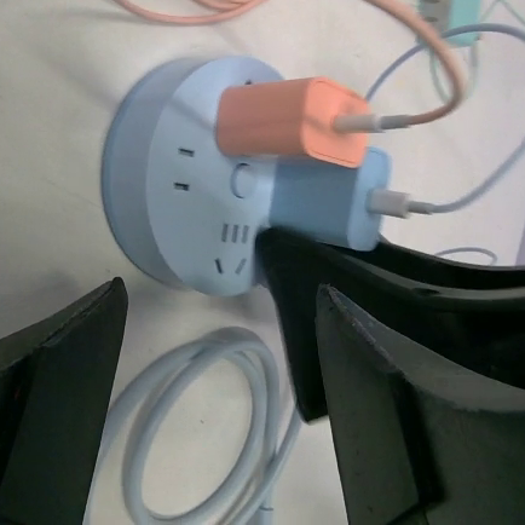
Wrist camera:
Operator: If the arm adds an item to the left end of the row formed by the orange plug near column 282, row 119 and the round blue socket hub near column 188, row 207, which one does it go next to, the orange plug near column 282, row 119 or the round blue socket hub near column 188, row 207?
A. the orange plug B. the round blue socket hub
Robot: B.
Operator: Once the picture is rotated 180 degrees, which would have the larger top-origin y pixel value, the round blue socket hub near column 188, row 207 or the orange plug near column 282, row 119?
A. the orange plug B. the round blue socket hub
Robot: A.
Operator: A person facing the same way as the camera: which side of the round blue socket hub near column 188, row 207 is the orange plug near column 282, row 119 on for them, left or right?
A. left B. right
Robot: B.
